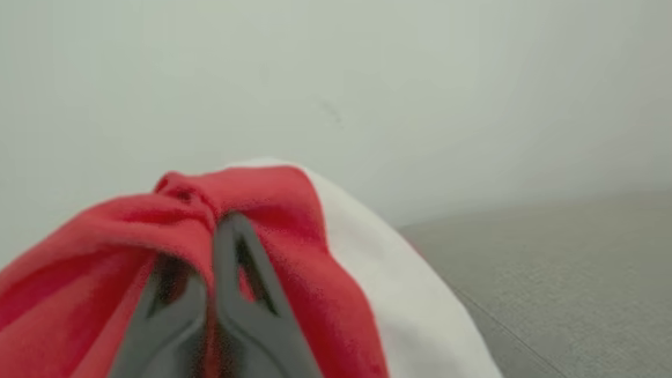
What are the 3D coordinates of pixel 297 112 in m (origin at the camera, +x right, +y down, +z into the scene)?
(-0.049, -0.098, 0.726)

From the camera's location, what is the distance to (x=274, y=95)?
69.6 cm

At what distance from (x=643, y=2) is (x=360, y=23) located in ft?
1.726

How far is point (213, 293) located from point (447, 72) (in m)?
0.793

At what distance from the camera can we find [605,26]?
97.5 centimetres

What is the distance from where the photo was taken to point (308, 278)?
0.340 feet

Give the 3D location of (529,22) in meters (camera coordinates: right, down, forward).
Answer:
(0.266, -0.238, 0.881)

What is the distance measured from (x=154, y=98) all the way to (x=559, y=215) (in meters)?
0.529

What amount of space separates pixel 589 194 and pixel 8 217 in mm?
1014

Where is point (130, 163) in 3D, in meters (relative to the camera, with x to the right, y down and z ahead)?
(-0.236, -0.030, 0.623)

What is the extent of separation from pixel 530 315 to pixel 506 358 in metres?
0.054

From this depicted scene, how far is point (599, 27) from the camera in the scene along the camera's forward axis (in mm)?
967

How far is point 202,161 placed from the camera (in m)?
0.672

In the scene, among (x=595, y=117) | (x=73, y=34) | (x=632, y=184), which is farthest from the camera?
(x=632, y=184)

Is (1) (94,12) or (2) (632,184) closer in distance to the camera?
(1) (94,12)

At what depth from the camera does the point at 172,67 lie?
605 millimetres

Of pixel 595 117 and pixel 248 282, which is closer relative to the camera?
pixel 248 282

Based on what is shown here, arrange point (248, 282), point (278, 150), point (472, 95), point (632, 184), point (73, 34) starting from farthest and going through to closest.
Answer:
point (632, 184) > point (472, 95) > point (278, 150) > point (73, 34) > point (248, 282)

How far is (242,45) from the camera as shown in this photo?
2.109 feet

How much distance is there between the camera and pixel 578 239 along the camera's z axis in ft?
2.377

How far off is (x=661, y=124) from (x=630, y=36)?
0.241 meters

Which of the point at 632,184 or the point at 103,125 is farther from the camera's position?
the point at 632,184

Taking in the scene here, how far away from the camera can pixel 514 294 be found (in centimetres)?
62.6
